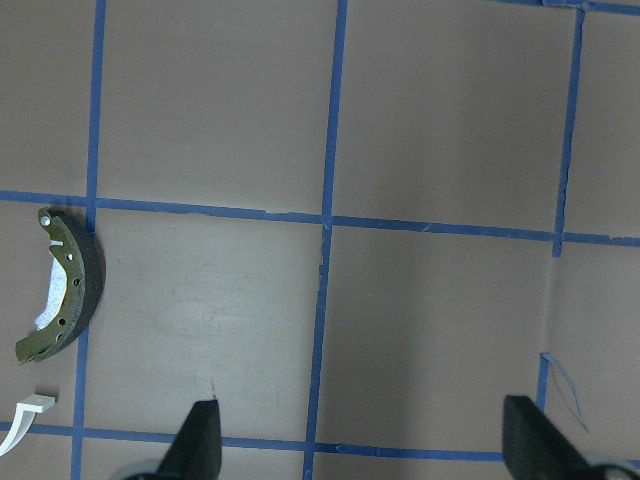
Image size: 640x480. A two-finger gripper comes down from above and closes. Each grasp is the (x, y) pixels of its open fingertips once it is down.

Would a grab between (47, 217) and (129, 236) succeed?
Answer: No

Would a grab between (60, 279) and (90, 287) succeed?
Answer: No

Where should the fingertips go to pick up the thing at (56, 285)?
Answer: [[32, 281], [118, 293]]

